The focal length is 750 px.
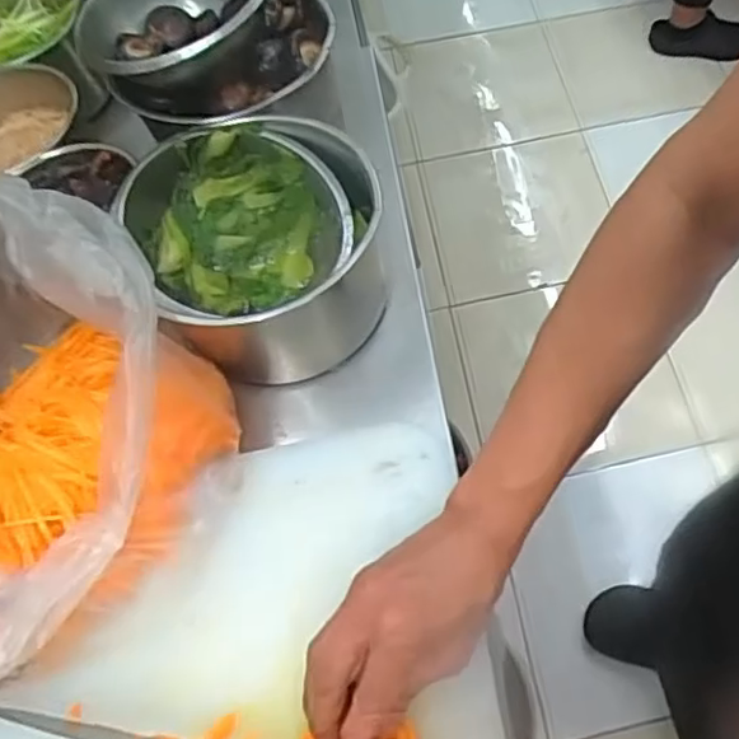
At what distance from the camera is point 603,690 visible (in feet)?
3.770

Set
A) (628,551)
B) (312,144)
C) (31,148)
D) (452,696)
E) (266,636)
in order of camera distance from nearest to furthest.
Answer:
(452,696), (266,636), (312,144), (31,148), (628,551)

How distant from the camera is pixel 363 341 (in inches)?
22.55

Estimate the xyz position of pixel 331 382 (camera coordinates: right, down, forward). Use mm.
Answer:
(-24, 6, 577)

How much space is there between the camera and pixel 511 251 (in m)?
1.478

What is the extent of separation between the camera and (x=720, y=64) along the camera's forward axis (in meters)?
1.633

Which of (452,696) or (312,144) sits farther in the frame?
(312,144)

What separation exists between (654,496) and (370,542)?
857 mm

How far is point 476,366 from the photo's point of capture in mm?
1438

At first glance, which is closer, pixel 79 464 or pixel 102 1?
pixel 79 464

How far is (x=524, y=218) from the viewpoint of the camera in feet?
4.946

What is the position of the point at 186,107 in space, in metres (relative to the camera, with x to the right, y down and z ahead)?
(-0.132, -0.197, 0.566)

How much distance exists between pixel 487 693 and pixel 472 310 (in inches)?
41.44

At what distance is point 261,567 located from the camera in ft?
1.654

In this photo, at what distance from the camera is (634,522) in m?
1.205

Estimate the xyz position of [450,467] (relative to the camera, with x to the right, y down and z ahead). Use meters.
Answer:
(0.058, 0.063, 0.507)

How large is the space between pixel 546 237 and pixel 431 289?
27.0 centimetres

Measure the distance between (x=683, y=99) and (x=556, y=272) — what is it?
0.718m

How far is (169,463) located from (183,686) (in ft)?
0.426

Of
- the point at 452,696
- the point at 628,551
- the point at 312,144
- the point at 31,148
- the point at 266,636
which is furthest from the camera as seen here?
the point at 628,551

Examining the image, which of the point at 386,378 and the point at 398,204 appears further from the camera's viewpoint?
the point at 398,204

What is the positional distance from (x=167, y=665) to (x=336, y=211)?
30.6cm

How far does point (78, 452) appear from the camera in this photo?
0.511m
